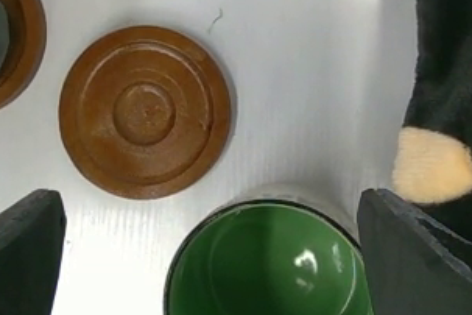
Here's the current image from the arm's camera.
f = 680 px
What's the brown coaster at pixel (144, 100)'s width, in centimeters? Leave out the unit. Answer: 11.0
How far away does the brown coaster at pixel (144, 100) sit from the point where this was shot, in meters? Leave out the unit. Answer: 0.425
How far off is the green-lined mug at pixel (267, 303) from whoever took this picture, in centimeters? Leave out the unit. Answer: 41.3
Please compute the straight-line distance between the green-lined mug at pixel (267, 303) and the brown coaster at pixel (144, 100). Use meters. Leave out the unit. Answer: 0.147
